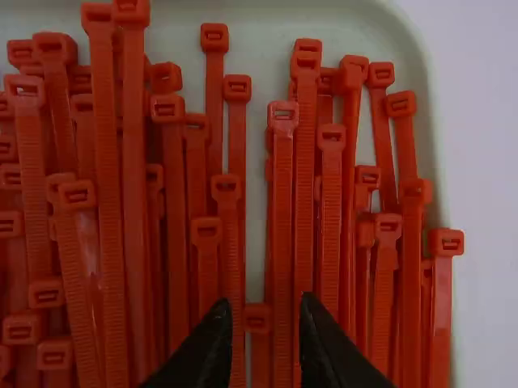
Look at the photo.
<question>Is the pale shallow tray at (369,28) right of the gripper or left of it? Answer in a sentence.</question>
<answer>Compared with the jaws, the pale shallow tray is off to the right.</answer>
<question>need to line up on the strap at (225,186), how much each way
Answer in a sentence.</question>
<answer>In its own frame, the gripper should go toward the strap at (225,186) by 1 cm left and 3 cm up.</answer>
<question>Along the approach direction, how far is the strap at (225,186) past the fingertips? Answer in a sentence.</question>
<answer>Counting only the direction the gripper points, the strap at (225,186) is ahead of the jaw tips by 2 cm.</answer>
